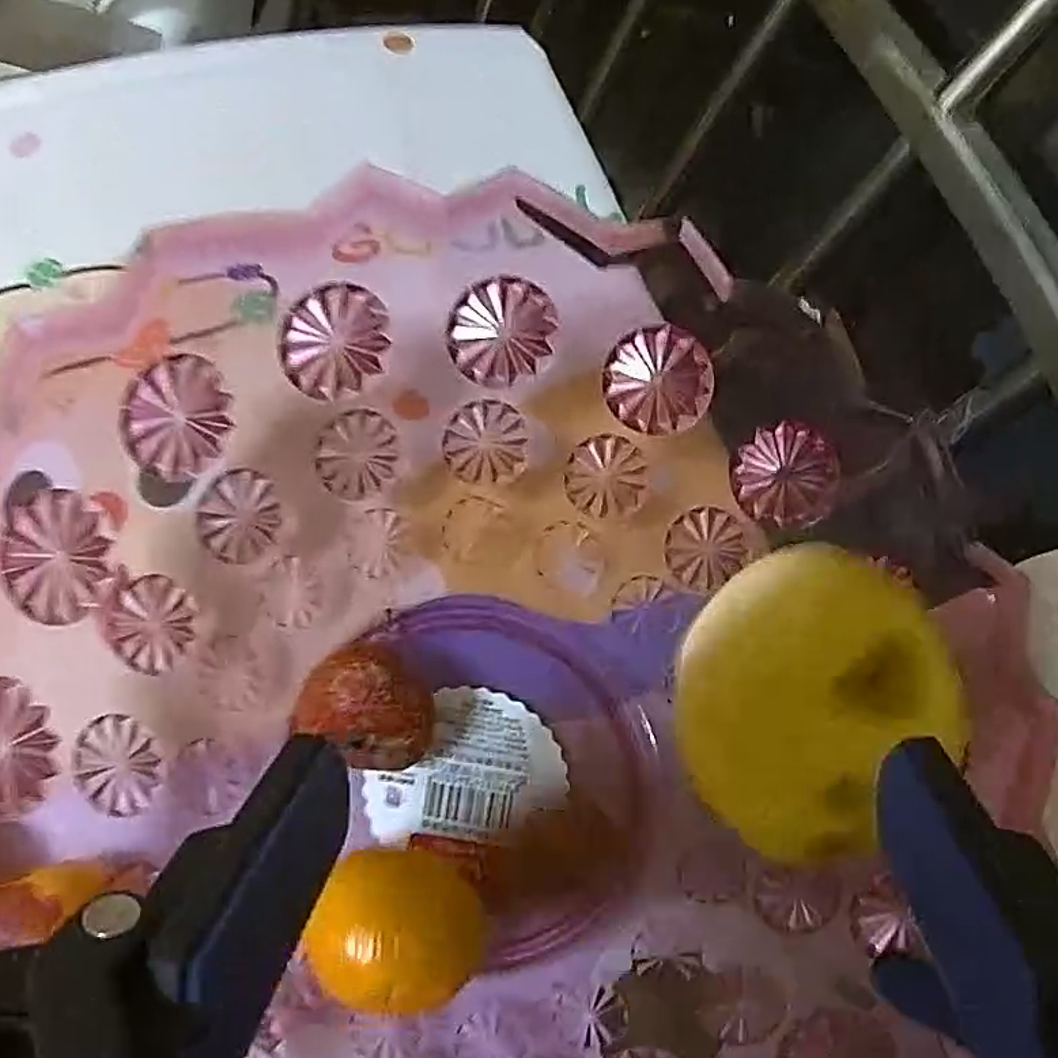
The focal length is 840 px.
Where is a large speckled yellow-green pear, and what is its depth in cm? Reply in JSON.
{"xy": [815, 662], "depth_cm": 16.9}
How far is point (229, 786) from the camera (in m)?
0.185
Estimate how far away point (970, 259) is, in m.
0.323
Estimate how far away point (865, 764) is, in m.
0.163
